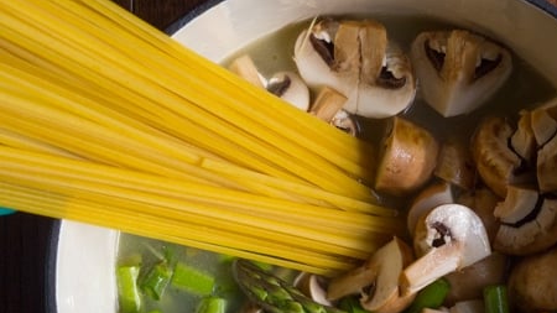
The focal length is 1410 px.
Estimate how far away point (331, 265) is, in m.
0.613
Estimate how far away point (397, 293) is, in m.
0.592
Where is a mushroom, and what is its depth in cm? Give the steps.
Location: (357, 64)
Endpoints: (301, 32), (412, 98)
Size in pixels = sqrt((412 - 301)^2 + (98 - 32)^2) = 129 px
True size ≈ 5.6 cm
Depth = focal length * true size / size in pixels = 1410 * 5.6 / 129 = 61.2 cm
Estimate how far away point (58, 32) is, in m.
0.528
